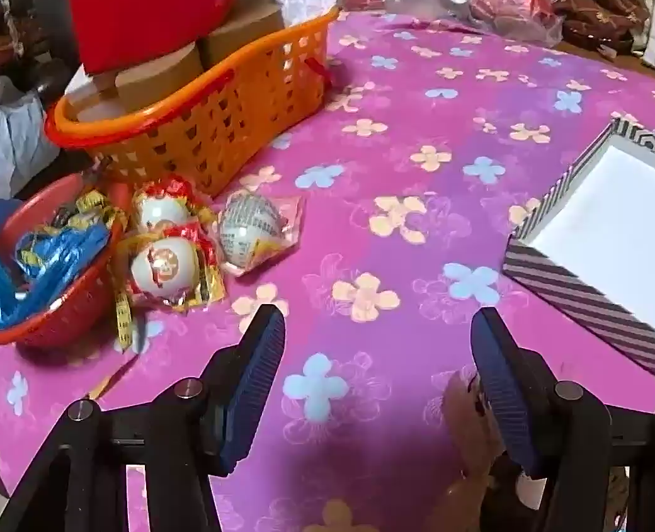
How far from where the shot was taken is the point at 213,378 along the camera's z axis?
0.290 feet

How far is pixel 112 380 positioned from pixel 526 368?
0.268 meters

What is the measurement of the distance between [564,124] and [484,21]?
16.75 inches

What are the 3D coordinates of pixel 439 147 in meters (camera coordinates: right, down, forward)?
(0.108, -0.115, 0.354)

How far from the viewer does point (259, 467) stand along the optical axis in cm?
19.6

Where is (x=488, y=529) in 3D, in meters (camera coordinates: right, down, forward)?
(0.067, 0.124, 0.136)

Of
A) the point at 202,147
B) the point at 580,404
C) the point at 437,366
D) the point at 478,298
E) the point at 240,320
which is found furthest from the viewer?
the point at 202,147

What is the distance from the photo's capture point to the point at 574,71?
44.0cm

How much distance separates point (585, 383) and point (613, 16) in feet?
2.512

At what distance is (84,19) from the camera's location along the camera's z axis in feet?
0.739

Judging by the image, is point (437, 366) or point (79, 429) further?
point (437, 366)

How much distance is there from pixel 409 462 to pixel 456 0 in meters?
0.853

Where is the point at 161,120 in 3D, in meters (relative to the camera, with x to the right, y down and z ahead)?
(-0.121, -0.099, 0.245)

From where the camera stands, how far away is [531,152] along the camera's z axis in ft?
1.078

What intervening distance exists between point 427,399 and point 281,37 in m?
0.324

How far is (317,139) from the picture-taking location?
0.393 metres

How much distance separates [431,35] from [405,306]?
1.786 ft

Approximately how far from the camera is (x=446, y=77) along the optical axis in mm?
450

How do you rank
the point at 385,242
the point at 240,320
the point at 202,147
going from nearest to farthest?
the point at 240,320 < the point at 385,242 < the point at 202,147

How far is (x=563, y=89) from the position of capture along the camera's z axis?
39.5 centimetres

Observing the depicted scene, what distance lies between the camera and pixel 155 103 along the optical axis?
246 mm

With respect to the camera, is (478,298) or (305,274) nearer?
(478,298)
